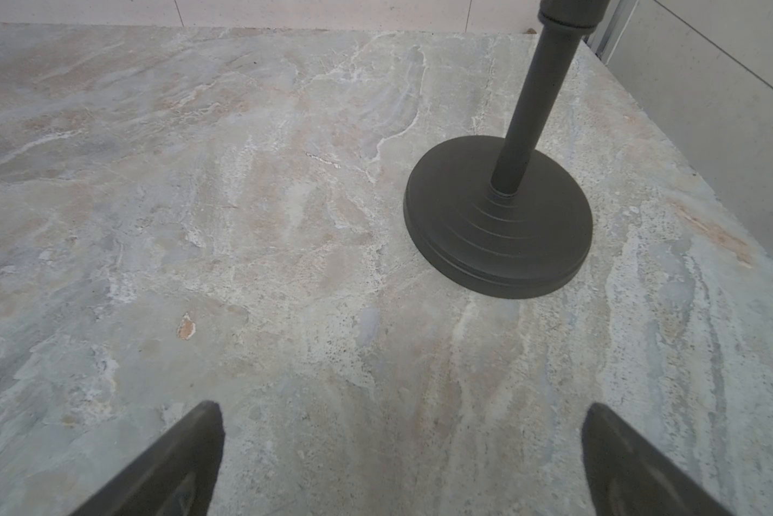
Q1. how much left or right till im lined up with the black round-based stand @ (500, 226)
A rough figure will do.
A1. right 6 cm

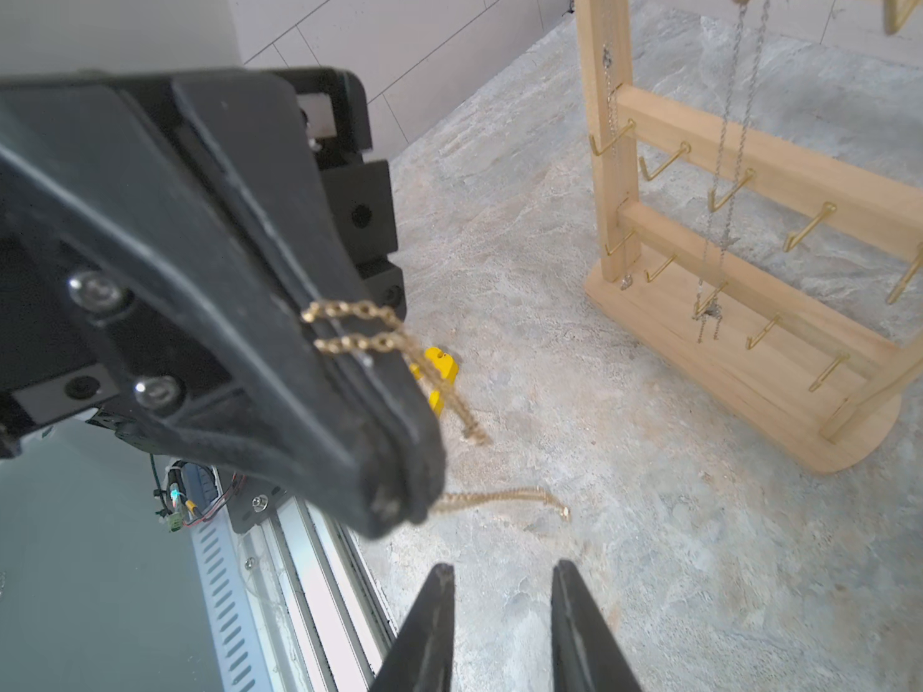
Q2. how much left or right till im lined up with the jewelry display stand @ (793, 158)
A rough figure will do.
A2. right 14 cm

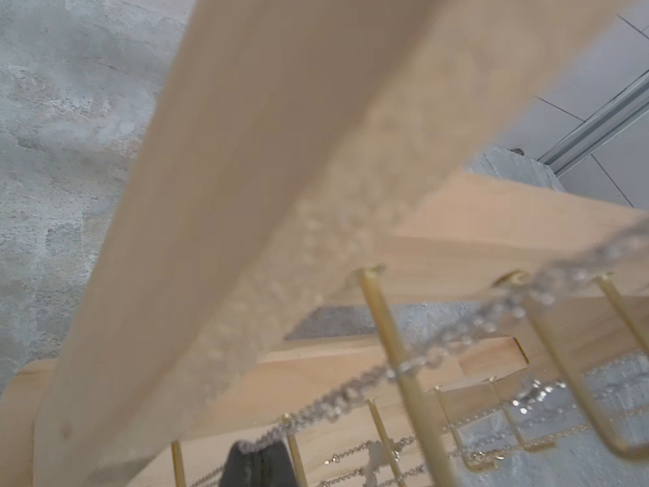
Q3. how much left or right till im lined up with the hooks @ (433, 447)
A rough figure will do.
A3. right 2 cm

